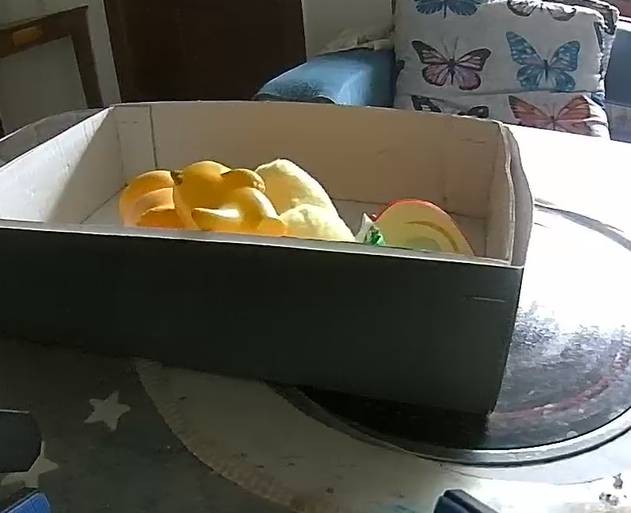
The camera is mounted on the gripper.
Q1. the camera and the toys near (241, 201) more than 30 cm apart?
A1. No.

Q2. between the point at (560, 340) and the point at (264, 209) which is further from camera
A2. The point at (560, 340) is deeper.

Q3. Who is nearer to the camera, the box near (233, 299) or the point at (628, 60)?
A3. The box near (233, 299) sits closer.

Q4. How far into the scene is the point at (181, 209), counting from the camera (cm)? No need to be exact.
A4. Roughly 26 cm.

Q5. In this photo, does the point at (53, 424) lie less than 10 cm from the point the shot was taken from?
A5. No.

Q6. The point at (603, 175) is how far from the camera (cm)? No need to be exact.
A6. The depth is 47 cm.

